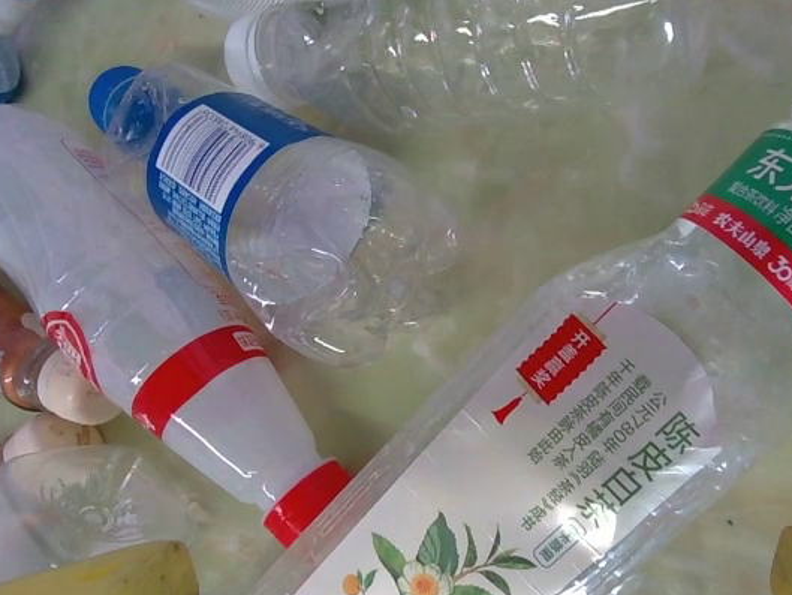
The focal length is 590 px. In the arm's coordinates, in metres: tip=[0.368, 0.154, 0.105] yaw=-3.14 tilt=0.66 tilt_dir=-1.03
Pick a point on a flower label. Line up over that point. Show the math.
Flower label: pixel (578, 438)
Going straight down, the gripper lands at: (539, 524)
Error right in the picture ≈ 0.010 m
Error up in the picture ≈ 0.018 m
Picture right, in the arm's axes = (cos(yaw), sin(yaw)) = (cos(-3.14), sin(-3.14)) = (-1.000, -0.002)
Picture up, in the arm's axes = (-sin(yaw), cos(yaw)) = (0.002, -1.000)
Move = error right * picture right + error up * picture up = 0.010 * (-1.000, -0.002) + 0.018 * (0.002, -1.000) = (-0.010, -0.018) m
Target = tip + move = (0.368, 0.154) + (-0.010, -0.018) = (0.358, 0.136) m
Length of the move = sqrt((-0.010)^2 + (-0.018)^2) = 0.021 m
Lined up before moving (within 0.02 m)? 0.021 >= 0.02, so no
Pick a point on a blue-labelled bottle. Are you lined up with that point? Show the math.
Blue-labelled bottle: pixel (319, 225)
Going straight down, the gripper lands at: (539, 524)
Error right in the picture ≈ -0.060 m
Error up in the picture ≈ 0.075 m
Picture right, in the arm's axes = (cos(yaw), sin(yaw)) = (cos(-3.14), sin(-3.14)) = (-1.000, -0.002)
Picture up, in the arm's axes = (-sin(yaw), cos(yaw)) = (0.002, -1.000)
Move = error right * picture right + error up * picture up = -0.060 * (-1.000, -0.002) + 0.075 * (0.002, -1.000) = (0.060, -0.075) m
Target = tip + move = (0.368, 0.154) + (0.060, -0.075) = (0.428, 0.079) m
Length of the move = sqrt(0.060^2 + (-0.075)^2) = 0.096 m
Lined up (within 0.02 m)? 0.096 >= 0.02, so no
